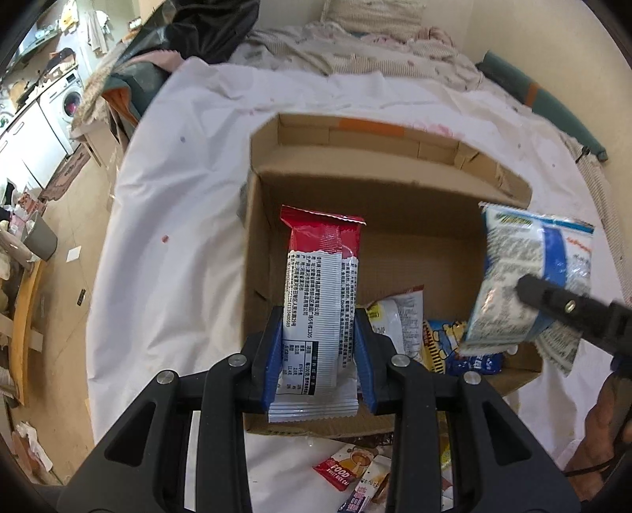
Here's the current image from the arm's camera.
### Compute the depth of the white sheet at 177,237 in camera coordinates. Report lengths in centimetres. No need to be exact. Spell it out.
Twenty-eight centimetres.

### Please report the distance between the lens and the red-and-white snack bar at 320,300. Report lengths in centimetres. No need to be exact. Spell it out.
Eleven centimetres.

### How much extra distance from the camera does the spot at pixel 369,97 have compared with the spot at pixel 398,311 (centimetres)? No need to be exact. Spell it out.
Thirty-one centimetres.

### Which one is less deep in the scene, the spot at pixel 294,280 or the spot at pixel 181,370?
The spot at pixel 294,280.

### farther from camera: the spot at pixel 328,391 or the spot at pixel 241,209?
The spot at pixel 241,209.

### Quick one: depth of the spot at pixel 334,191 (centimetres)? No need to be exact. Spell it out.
Nineteen centimetres.

